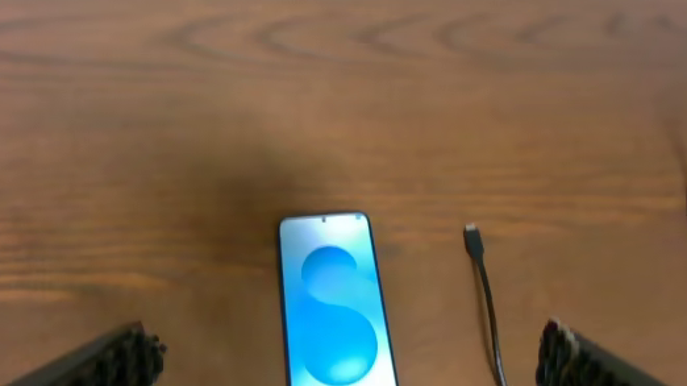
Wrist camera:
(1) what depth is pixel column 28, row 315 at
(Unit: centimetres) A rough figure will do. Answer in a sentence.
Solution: It's 29 cm away.
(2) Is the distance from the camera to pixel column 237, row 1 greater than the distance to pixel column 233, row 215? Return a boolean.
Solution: true
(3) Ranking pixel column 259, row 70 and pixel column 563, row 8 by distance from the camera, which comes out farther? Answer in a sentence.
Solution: It's pixel column 563, row 8.
